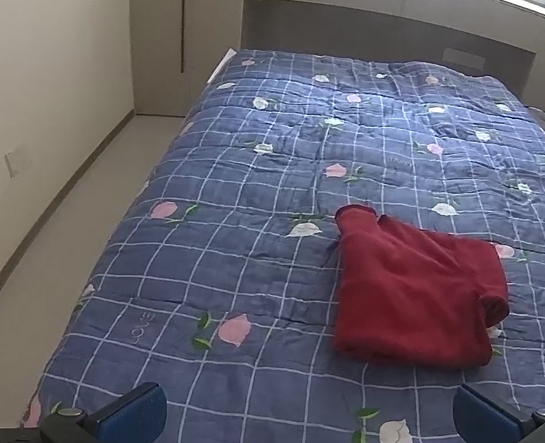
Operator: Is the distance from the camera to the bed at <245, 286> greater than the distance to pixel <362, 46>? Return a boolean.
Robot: false
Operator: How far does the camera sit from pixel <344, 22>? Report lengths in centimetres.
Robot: 219.9 centimetres
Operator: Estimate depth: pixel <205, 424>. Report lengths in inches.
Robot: 18.0 inches
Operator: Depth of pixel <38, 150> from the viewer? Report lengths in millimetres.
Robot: 1471 millimetres
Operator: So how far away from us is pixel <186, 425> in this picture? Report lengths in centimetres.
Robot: 45.5 centimetres
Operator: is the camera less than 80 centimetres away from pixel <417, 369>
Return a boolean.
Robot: true
